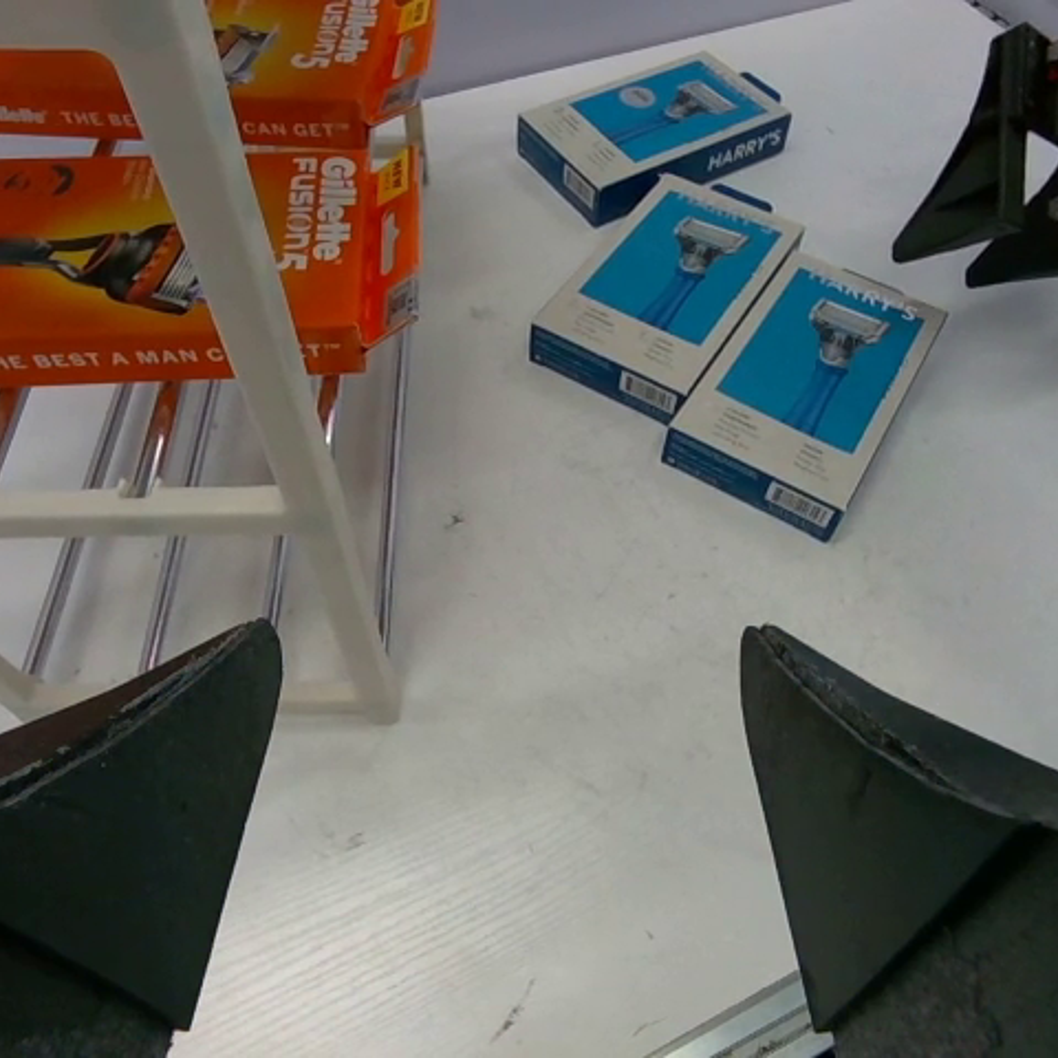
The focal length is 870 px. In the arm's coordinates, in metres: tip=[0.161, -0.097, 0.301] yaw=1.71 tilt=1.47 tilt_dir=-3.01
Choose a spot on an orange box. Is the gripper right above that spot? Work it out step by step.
Orange box: pixel (14, 274)
Going straight down, the gripper lands at: (511, 928)
Gap right in the image ~ -0.183 m
Gap up in the image ~ 0.177 m
Image right, in the arm's axes = (cos(yaw), sin(yaw)) = (cos(1.71), sin(1.71)) = (-0.139, 0.990)
Image up, in the arm's axes = (-sin(yaw), cos(yaw)) = (-0.990, -0.139)
Move = gap right * image right + gap up * image up = -0.183 * (-0.139, 0.990) + 0.177 * (-0.990, -0.139) = (-0.150, -0.206) m
Goal = tip + move = (0.161, -0.097) + (-0.150, -0.206) = (0.011, -0.303) m
Distance to move = sqrt((-0.150)**2 + (-0.206)**2) = 0.255 m
Lined up (within 0.02 m)? 0.255 >= 0.02, so no
